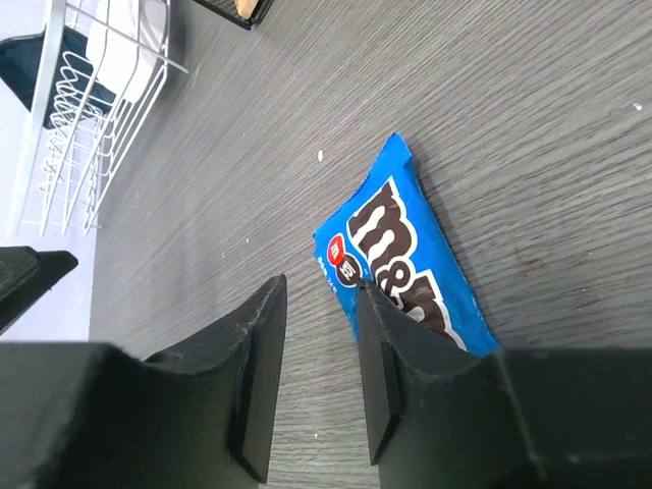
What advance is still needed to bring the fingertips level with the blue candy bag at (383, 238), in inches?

I'd say 0.5 in.

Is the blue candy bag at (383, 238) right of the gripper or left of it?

Going by the photo, right.

